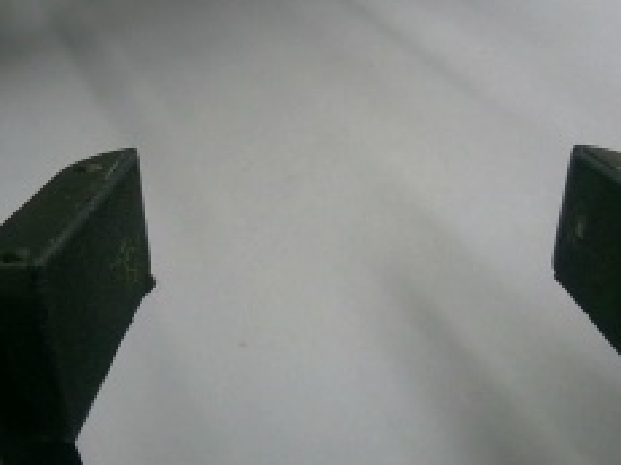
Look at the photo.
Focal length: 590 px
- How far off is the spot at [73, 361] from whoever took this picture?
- The spot at [73, 361] sits about 7.7 cm away.
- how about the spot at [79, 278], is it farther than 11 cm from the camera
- No
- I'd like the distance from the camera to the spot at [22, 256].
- It's about 7.1 cm away.
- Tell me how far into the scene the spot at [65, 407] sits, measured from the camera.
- Close to 7.5 cm.
